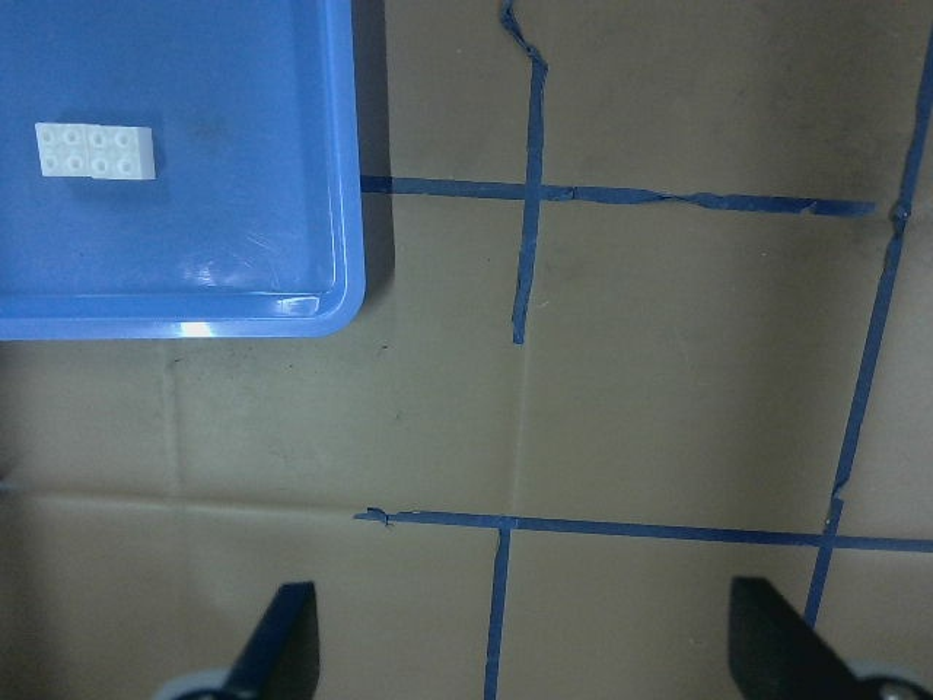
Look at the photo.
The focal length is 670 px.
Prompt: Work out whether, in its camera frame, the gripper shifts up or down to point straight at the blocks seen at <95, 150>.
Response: Up, in its own frame.

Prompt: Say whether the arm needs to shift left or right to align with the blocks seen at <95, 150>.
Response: Should be left.

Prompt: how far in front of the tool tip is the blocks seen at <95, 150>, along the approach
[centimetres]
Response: 27.2 cm ahead.

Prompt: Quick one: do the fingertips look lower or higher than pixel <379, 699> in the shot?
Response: The fingertips are higher in the shot.

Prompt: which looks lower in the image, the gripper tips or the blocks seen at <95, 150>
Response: The gripper tips are lower in the image.

